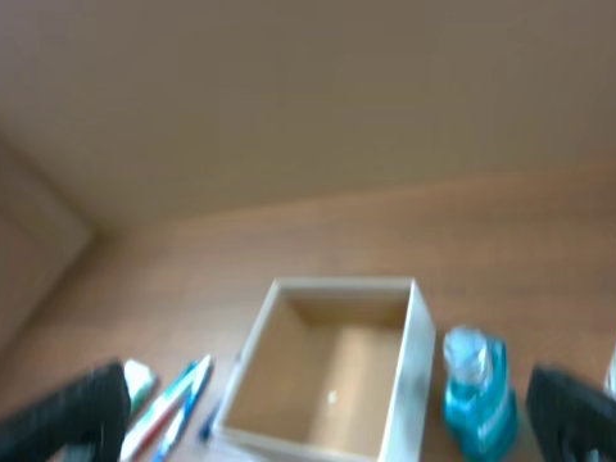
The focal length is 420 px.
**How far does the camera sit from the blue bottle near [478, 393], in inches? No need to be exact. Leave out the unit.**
13

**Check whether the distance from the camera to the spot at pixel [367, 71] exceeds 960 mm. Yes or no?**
No

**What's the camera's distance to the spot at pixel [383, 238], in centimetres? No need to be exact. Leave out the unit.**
67

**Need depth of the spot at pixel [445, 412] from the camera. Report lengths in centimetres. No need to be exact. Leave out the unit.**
35

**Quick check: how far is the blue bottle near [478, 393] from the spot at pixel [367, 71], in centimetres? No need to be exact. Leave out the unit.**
44

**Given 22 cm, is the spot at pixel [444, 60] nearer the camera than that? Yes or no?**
No

